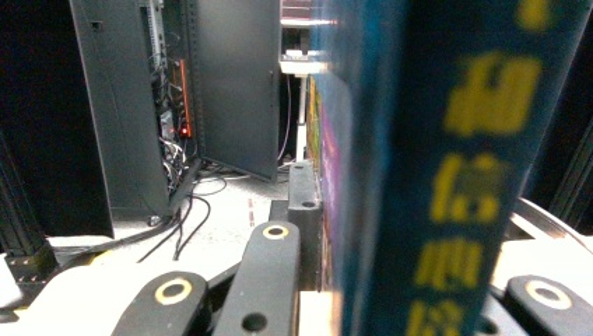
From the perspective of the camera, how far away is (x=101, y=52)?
43.86 inches

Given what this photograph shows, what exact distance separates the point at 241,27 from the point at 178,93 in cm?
53.8

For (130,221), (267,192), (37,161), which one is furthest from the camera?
(267,192)

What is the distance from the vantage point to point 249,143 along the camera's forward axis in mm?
1682

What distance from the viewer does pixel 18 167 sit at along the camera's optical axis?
1.026 m

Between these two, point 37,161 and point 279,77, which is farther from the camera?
point 279,77

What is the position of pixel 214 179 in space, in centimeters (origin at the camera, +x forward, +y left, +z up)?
(190.9, 52.0, -7.0)

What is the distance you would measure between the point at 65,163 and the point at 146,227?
1.632 ft

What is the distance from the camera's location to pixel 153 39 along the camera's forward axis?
1.557 meters

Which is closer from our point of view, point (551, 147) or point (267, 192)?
point (551, 147)

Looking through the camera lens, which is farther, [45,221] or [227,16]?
[227,16]

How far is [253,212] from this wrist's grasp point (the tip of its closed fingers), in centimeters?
154.1

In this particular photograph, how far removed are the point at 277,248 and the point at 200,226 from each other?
59.61 inches

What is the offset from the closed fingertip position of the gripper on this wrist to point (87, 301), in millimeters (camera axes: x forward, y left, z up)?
(217, 240, -138)

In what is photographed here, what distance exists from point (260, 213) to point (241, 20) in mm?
955

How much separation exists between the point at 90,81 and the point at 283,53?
899mm

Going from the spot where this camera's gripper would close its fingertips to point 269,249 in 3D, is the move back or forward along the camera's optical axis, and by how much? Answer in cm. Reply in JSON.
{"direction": "back", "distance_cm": 3.8}

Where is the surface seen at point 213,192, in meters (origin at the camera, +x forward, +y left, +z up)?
(1.773, 0.492, -0.139)

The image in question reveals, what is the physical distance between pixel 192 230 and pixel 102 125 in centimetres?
59.9

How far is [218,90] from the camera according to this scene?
167.6cm

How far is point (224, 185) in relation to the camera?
6.091ft

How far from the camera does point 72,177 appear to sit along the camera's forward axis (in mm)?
1064

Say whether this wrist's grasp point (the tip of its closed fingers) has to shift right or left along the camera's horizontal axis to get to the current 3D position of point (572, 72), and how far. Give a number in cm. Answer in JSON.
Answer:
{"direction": "right", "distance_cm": 98.3}

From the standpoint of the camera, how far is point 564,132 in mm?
1164

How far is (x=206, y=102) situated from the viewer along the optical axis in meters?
1.776

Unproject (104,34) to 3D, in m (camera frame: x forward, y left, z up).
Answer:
(1.089, 0.699, 0.486)

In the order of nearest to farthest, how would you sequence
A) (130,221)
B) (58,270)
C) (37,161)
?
(37,161) → (58,270) → (130,221)
